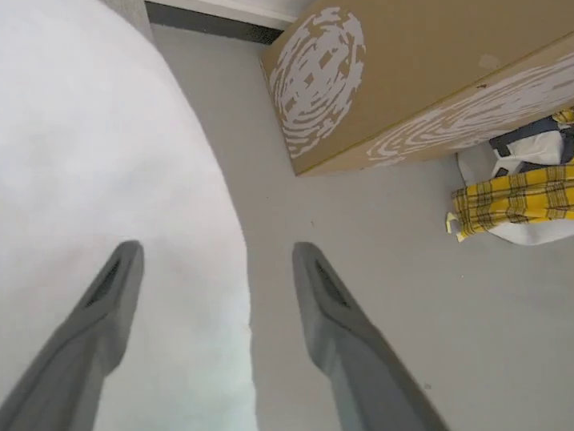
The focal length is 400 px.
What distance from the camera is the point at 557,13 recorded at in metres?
0.450

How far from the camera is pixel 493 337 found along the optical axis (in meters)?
1.066

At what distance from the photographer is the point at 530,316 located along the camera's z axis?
1.207 meters

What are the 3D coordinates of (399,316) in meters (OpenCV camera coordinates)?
(0.226, 0.209, 0.871)

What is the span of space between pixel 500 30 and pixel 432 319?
24.90 inches

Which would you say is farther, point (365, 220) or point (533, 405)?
point (533, 405)

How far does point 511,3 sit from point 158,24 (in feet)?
1.687

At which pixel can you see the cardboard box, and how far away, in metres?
[428,19], 0.548 metres

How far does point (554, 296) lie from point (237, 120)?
3.806 ft

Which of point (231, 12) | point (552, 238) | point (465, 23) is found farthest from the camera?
point (552, 238)

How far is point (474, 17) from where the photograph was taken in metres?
0.510

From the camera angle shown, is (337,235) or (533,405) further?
(533,405)

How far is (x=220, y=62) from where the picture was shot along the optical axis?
0.744 m

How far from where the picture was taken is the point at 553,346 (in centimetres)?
124.2

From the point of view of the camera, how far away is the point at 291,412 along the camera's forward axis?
644mm

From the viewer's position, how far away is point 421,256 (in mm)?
979

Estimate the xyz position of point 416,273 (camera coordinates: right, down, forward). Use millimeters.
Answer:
(284, 130, 950)

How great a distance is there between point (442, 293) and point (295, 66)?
2.038ft
